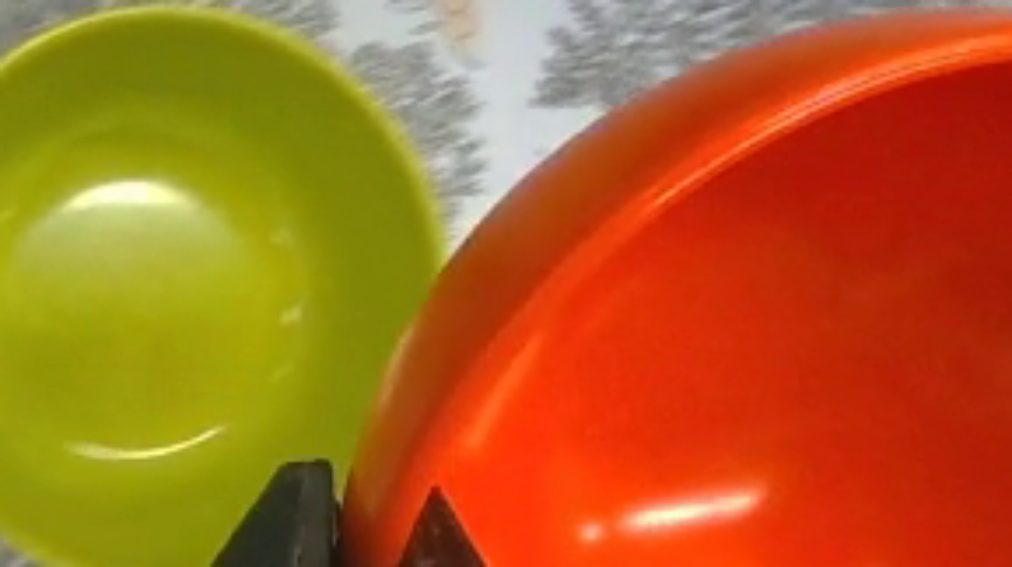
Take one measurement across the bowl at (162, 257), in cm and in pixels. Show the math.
True span ≈ 11.1 cm
Edge pixels: (22, 548), (262, 23)
Apparent span = √((262 − 22)² + (548 − 23)²) = 577 px
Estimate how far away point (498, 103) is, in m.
0.347
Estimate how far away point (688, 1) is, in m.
0.369
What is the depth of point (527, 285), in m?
0.107
